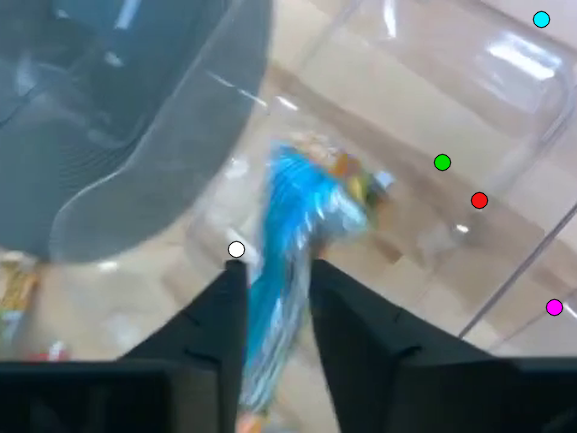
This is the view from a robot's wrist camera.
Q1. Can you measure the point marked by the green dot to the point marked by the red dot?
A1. 0.029 meters

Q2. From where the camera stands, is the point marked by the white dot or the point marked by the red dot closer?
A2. the point marked by the red dot

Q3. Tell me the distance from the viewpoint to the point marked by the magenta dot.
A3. 0.223 meters

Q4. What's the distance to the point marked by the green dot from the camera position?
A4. 0.240 meters

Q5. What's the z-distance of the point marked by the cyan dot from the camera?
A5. 0.234 meters

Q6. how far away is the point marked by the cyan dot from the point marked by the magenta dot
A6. 0.160 meters

